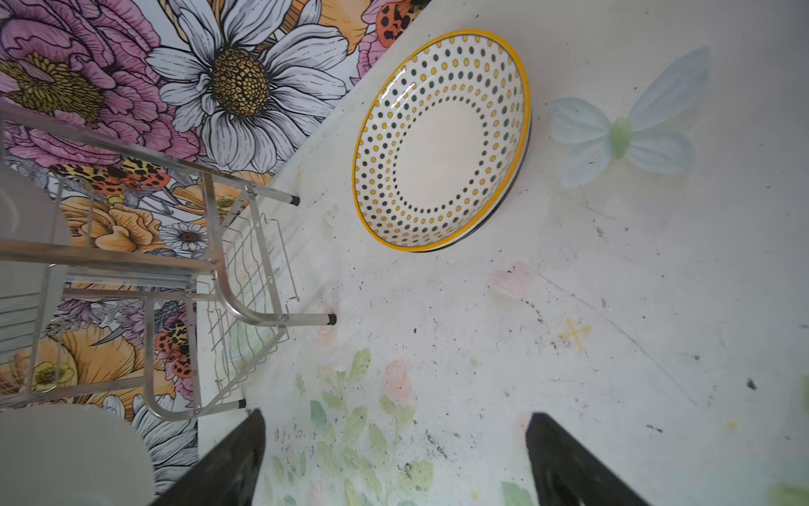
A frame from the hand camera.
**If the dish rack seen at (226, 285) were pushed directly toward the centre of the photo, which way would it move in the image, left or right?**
right

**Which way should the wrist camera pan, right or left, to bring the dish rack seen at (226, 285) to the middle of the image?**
left

